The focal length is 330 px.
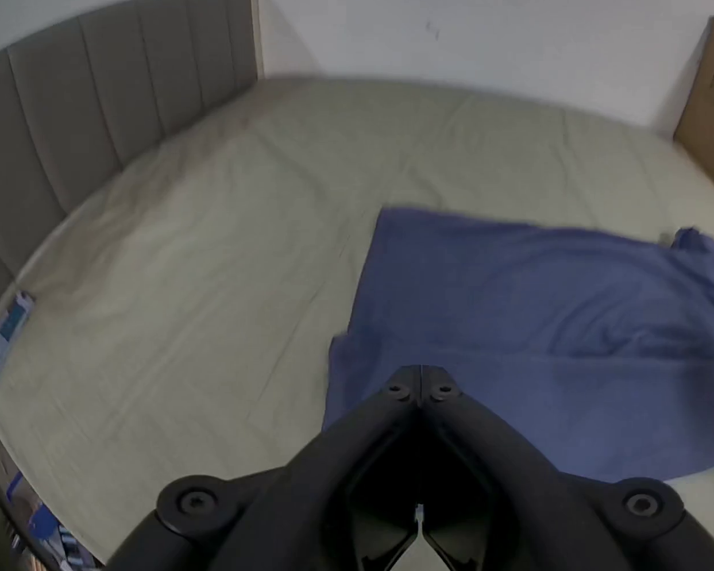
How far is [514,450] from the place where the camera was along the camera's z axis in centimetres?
6.5

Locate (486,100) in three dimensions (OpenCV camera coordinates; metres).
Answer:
(0.339, -0.498, 0.728)

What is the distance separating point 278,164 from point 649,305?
579 millimetres

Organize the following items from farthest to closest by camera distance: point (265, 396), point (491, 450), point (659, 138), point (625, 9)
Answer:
point (659, 138)
point (625, 9)
point (265, 396)
point (491, 450)

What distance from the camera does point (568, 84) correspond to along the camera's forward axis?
27.90 inches

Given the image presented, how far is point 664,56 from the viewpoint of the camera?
1.631 ft

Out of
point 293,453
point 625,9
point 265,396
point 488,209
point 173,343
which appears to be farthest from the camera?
point 625,9

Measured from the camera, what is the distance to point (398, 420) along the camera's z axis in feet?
0.278

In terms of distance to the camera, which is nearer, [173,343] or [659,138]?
[173,343]

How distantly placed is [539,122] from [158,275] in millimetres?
841

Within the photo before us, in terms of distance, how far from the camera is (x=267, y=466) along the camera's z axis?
23.3 centimetres

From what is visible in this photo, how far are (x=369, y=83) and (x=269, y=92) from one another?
0.979 ft

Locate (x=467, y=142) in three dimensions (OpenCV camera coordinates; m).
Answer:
(0.204, -0.268, 0.546)

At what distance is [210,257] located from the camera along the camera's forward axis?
380mm

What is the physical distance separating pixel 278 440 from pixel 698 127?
129.3cm

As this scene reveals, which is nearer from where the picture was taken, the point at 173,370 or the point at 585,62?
the point at 173,370

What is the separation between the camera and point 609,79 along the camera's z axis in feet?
2.103

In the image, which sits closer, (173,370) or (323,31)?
(173,370)

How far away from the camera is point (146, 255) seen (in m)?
0.386

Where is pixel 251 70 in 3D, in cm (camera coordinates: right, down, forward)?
(-37.7, -67.0, 87.5)

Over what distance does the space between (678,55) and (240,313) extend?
1324 millimetres

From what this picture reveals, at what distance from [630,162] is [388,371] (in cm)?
71.2

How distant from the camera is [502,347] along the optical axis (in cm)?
28.2
